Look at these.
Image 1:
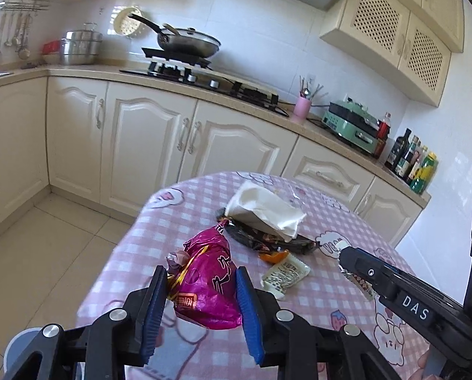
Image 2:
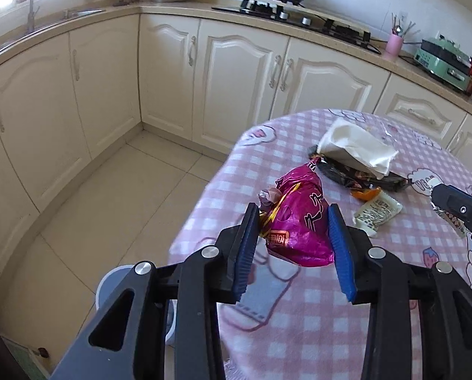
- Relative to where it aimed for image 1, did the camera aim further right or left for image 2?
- left
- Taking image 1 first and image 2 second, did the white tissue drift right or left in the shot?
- right
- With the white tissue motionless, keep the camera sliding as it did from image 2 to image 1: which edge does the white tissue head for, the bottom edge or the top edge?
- the bottom edge
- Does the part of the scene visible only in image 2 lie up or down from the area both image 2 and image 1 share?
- down
